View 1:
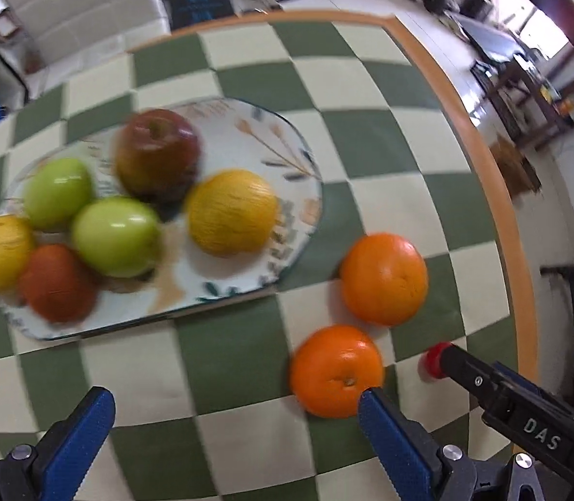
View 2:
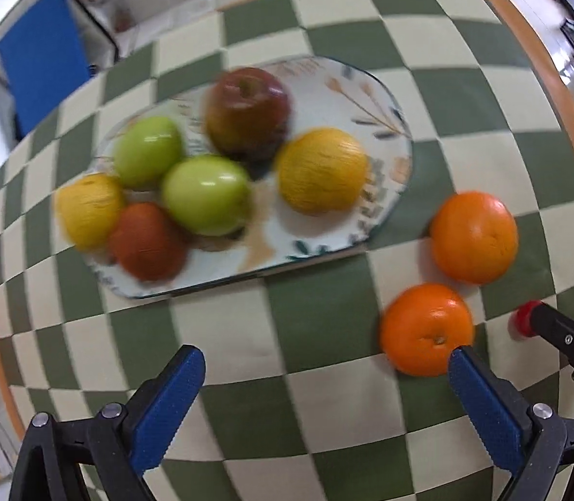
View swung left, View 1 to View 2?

yes

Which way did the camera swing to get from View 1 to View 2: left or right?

left

